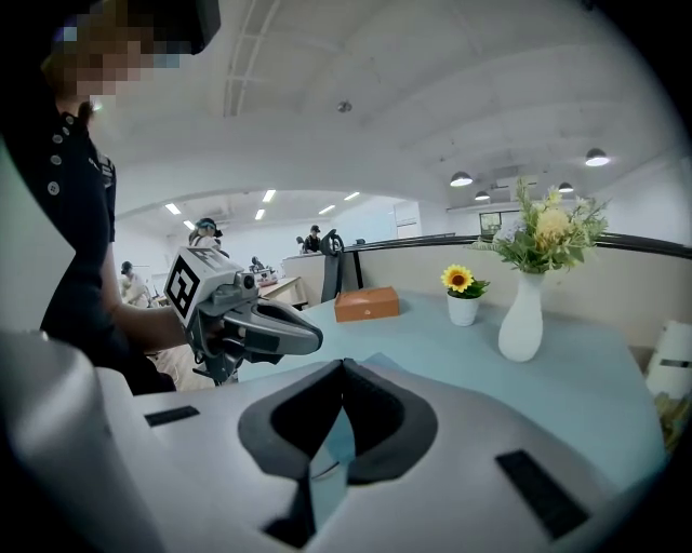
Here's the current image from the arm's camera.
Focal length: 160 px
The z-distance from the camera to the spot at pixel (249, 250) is 4.58 m.
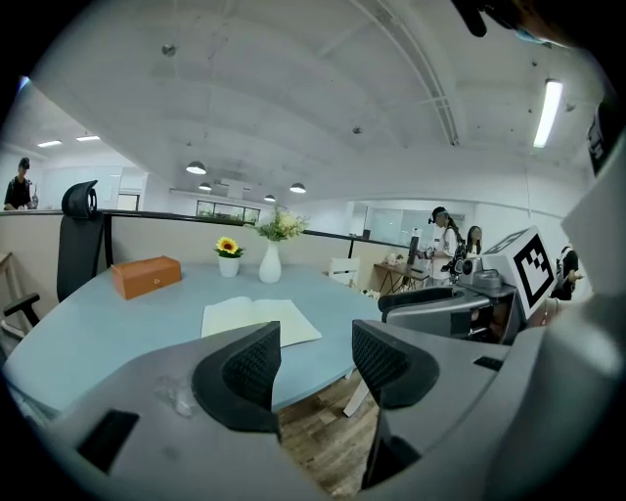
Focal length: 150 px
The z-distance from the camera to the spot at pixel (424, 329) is 0.11 m.
